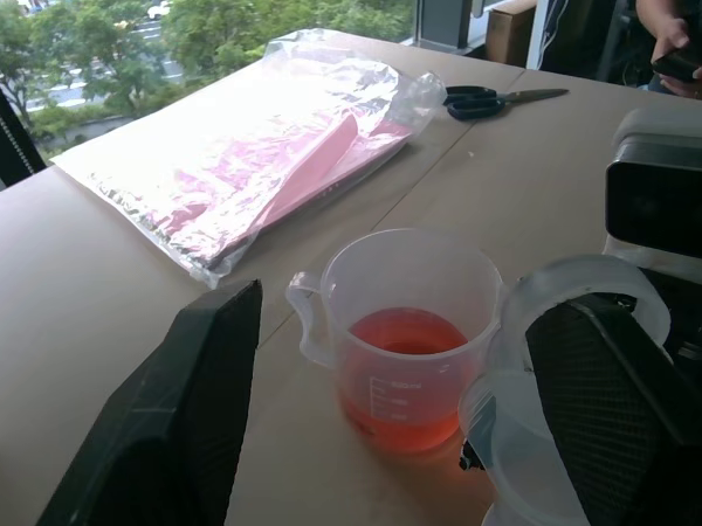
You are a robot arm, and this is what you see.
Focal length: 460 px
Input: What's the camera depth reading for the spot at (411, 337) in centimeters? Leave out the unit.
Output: 26.9
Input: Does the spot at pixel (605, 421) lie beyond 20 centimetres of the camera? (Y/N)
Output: N
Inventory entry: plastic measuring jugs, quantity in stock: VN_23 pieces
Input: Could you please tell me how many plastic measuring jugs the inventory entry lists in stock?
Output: VN_23 pieces
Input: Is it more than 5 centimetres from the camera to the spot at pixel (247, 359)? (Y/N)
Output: Y
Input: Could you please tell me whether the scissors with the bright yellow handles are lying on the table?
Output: They are, but the handles are dark.
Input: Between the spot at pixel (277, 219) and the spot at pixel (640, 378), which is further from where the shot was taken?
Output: spot at pixel (277, 219)
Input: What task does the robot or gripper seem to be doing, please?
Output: Handling cups, perhaps to pour liquid
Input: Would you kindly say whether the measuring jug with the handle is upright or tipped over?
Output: The measuring jug is standing upright.
